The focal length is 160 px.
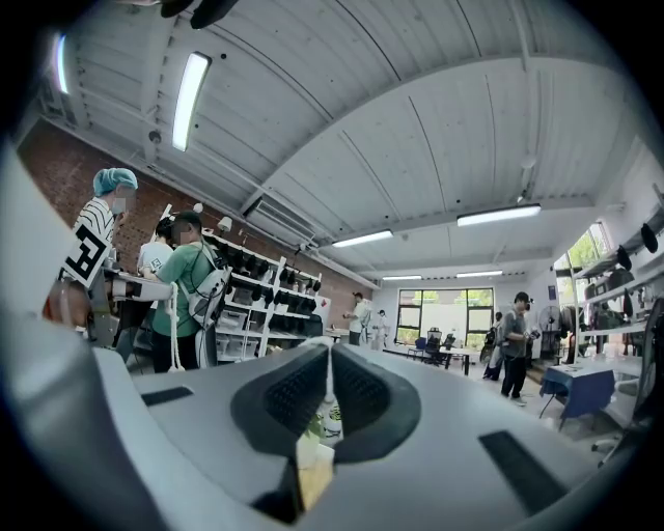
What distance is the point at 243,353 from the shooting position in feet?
6.899

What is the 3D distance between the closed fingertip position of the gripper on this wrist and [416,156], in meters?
2.100

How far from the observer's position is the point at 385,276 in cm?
495.2

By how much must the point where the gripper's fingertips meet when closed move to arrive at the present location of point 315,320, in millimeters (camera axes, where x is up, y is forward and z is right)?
(-1066, 3069, -391)

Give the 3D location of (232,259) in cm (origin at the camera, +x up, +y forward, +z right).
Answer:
(12.7, 222.0, -161.3)

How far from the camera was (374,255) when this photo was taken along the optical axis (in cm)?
432.3

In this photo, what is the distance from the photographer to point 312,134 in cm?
141.1

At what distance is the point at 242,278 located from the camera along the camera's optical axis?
222.7cm

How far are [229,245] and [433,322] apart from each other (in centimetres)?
571.8

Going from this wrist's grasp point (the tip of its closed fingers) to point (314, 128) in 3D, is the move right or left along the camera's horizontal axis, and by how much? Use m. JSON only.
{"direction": "left", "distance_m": 0.207}

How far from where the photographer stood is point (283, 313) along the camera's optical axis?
9.123ft

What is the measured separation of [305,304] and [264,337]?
3.445 ft

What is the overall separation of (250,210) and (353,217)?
1.980 m

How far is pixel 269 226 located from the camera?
2968 mm

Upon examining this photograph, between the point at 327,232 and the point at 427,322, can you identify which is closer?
the point at 327,232

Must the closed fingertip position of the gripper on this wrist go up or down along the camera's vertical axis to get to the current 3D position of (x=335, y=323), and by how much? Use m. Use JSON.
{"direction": "down", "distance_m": 1.691}

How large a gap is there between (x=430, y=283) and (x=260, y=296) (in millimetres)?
4814

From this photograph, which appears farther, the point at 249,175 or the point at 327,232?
the point at 327,232

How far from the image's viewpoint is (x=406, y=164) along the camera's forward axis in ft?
5.195

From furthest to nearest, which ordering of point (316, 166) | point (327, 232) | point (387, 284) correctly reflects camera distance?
point (387, 284) > point (327, 232) > point (316, 166)

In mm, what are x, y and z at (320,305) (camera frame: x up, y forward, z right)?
(-867, 3527, -340)

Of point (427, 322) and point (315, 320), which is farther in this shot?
point (427, 322)

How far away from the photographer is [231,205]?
2.843 m

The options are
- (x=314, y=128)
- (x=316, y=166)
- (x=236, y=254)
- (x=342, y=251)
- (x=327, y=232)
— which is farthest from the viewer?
(x=342, y=251)

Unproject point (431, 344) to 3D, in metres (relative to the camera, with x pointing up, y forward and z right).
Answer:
(-2.487, 4.286, 3.102)

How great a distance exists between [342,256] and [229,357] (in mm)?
3718

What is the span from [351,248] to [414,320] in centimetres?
314.7
